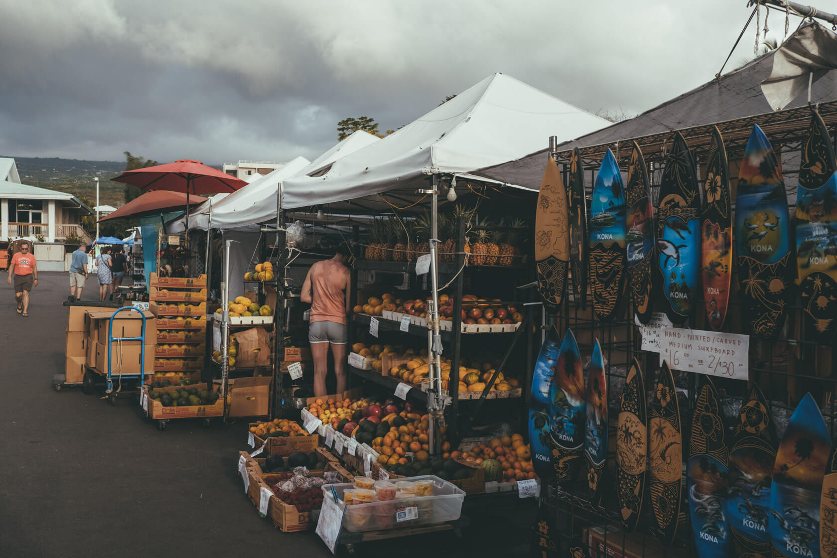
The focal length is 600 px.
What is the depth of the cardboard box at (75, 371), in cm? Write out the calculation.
Endpoints: (75, 356), (75, 383)
Actual size ≈ 37.5 cm
Size in pixels = 383 − 356 = 27 px
Depth = focal length × actual size / size in pixels = 600 × 37.5 / 27 = 833.3 cm
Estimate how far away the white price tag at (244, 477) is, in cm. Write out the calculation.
Endpoints: (240, 455), (246, 493)
Actual size ≈ 30.9 cm
Size in pixels = √((246 − 240)² + (493 − 455)²) = 38 px
Depth = focal length × actual size / size in pixels = 600 × 30.9 / 38 = 487.9 cm
